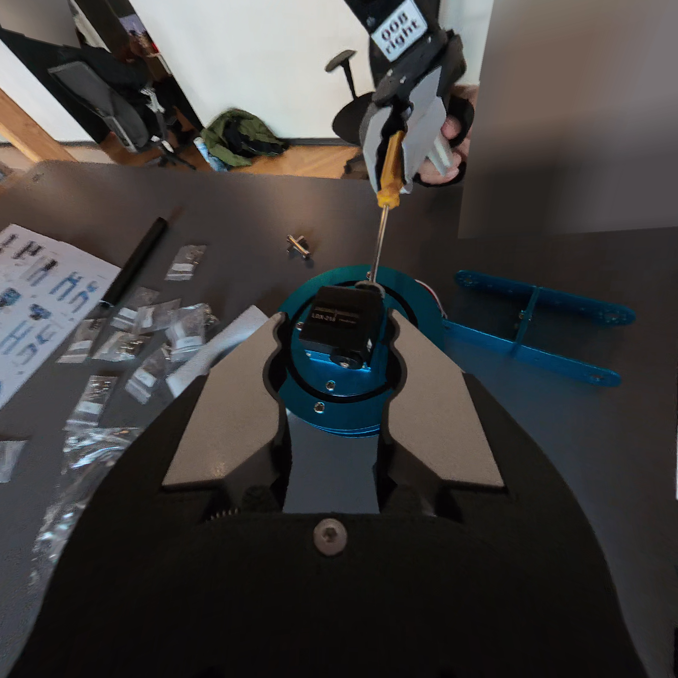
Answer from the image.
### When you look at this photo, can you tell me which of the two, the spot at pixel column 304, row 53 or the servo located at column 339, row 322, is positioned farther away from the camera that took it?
the spot at pixel column 304, row 53

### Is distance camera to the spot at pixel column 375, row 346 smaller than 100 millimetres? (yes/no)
no

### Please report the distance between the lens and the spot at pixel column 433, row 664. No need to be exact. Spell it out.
thirty-eight millimetres

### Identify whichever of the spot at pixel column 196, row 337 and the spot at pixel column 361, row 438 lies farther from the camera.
the spot at pixel column 196, row 337

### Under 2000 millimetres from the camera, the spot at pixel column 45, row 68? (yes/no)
no

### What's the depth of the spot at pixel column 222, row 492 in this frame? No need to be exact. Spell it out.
sixty-three millimetres

